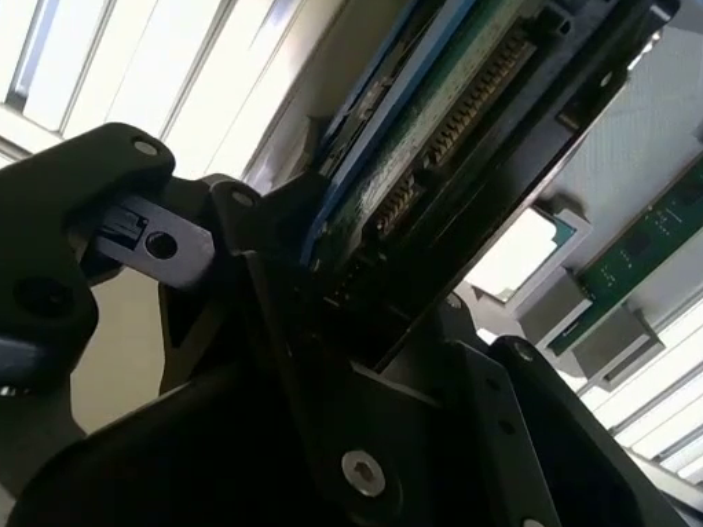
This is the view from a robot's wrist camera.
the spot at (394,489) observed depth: 67 millimetres.
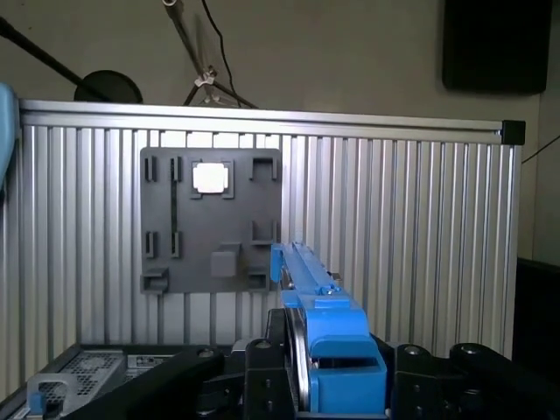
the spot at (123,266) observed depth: 512 millimetres.
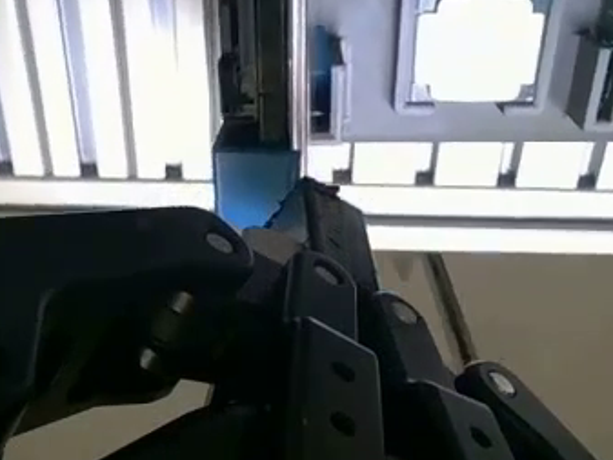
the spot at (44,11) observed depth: 304 millimetres.
